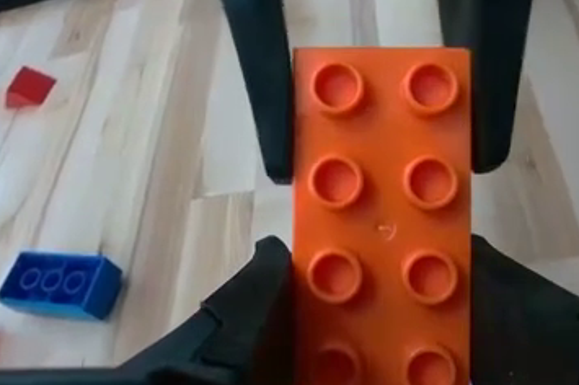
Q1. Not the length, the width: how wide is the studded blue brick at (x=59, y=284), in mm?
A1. 37

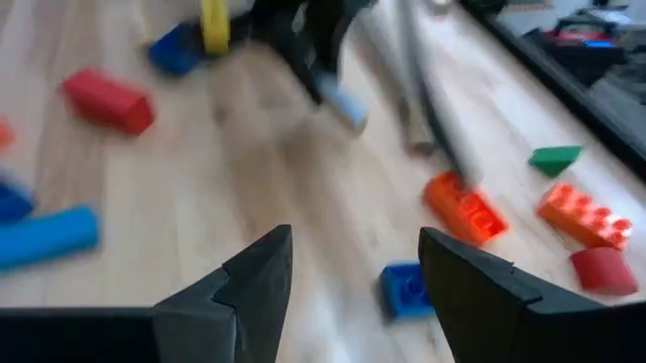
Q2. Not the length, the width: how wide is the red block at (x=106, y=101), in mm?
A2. 38

